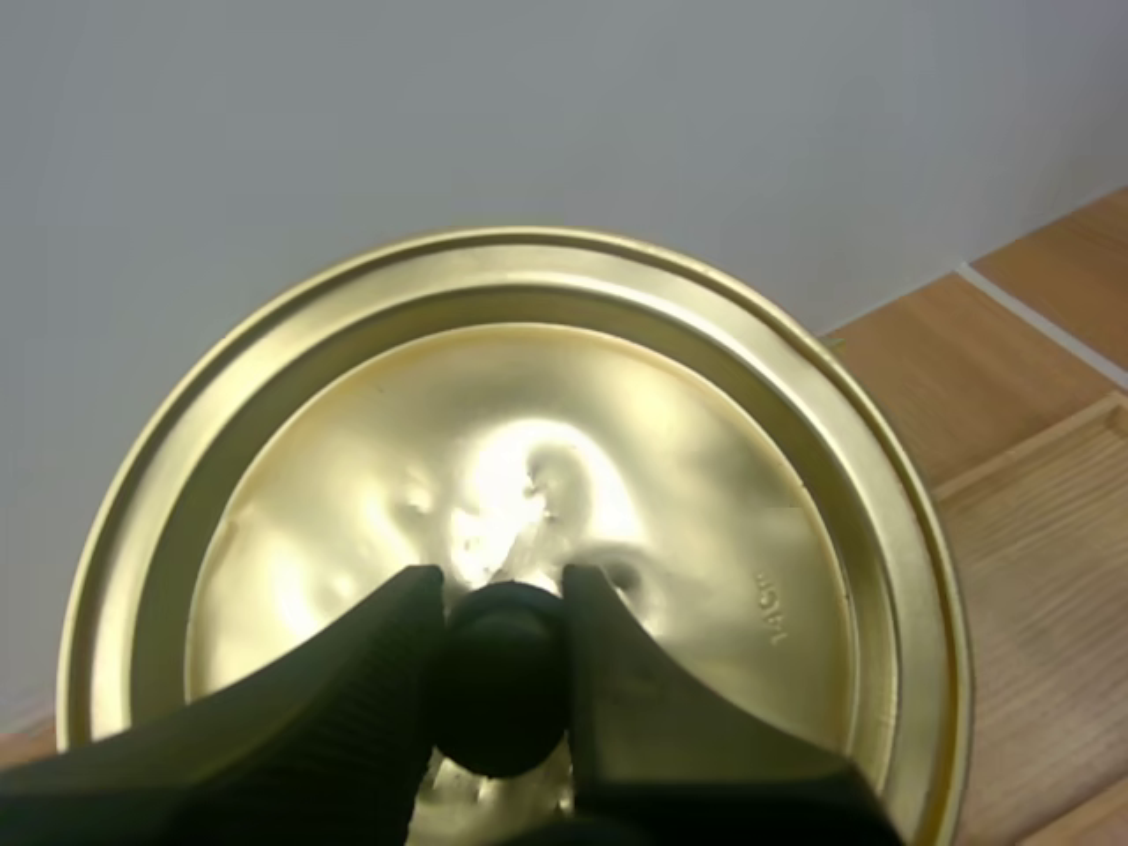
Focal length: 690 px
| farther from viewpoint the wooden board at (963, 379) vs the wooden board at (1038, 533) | wooden board at (963, 379) |
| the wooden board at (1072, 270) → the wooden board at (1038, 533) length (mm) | 243 |
